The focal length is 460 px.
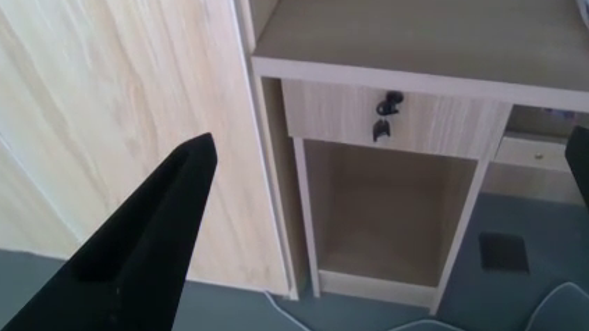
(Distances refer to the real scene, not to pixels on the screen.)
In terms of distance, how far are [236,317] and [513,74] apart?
2.710 ft

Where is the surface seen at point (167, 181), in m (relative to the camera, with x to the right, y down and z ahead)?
(-0.029, 0.004, 0.110)

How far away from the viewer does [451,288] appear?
1054mm

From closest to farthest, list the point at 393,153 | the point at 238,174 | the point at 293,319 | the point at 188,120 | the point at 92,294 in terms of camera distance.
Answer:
the point at 92,294 < the point at 188,120 < the point at 238,174 < the point at 293,319 < the point at 393,153

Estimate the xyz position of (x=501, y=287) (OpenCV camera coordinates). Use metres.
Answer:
(0.501, 0.296, 1.042)

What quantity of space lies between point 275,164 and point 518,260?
73.2cm

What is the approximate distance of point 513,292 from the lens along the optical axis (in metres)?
1.029

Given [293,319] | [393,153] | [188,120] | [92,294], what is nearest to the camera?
[92,294]

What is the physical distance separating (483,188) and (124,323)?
1238 millimetres

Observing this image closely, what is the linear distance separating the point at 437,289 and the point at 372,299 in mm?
179

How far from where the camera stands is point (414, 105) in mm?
568

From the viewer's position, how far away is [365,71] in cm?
53.4

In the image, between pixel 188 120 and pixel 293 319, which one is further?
pixel 293 319

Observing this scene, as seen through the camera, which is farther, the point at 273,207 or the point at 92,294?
the point at 273,207

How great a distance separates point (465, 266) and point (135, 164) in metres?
0.791

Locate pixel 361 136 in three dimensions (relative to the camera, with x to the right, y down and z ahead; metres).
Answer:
(0.095, -0.038, 0.629)

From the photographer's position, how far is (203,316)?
1.080m

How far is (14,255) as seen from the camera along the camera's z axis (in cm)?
118.5

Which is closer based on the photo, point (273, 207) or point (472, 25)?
point (472, 25)

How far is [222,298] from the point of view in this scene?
1.102 meters

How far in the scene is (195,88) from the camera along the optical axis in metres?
0.614

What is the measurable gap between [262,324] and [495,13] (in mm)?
817

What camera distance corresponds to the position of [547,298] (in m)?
1.012
